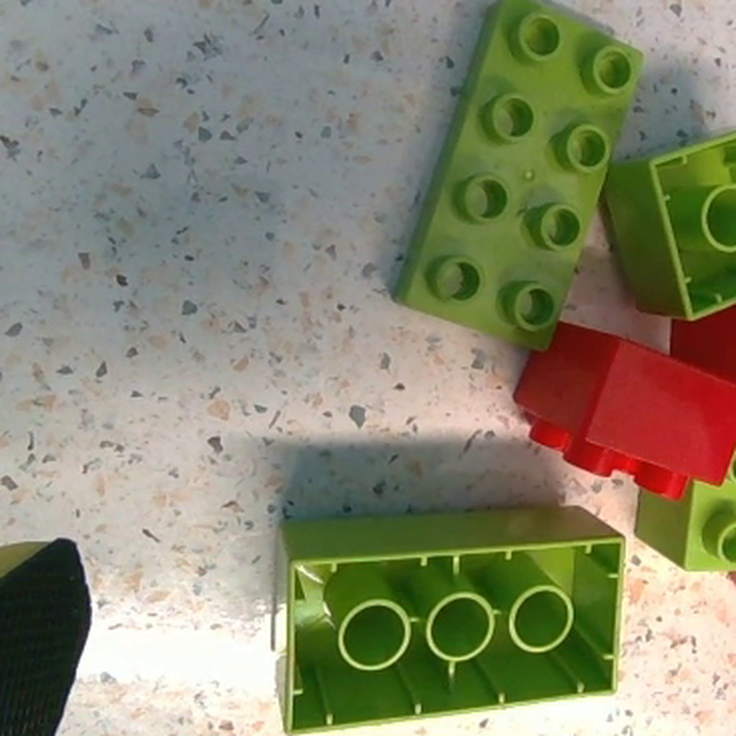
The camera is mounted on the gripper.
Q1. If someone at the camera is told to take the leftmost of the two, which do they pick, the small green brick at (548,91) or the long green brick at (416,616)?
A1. the long green brick

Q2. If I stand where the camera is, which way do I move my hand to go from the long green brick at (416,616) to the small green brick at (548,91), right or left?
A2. right

